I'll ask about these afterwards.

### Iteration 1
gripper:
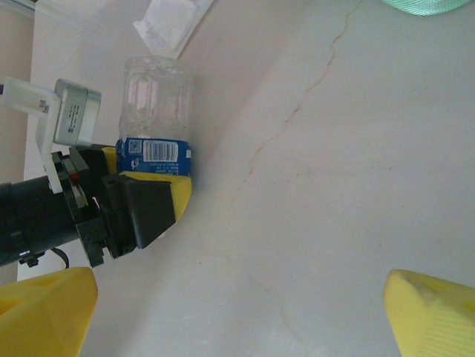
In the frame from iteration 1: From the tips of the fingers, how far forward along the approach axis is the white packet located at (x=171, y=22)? Looks like 29.1 cm.

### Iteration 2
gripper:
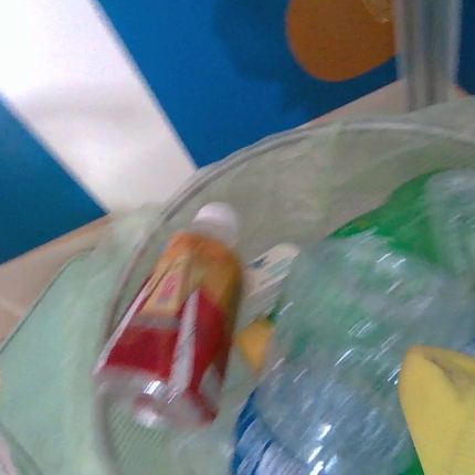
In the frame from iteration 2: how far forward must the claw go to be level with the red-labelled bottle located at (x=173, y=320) Around 9.5 cm forward.
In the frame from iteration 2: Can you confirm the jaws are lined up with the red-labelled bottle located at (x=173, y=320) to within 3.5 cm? No
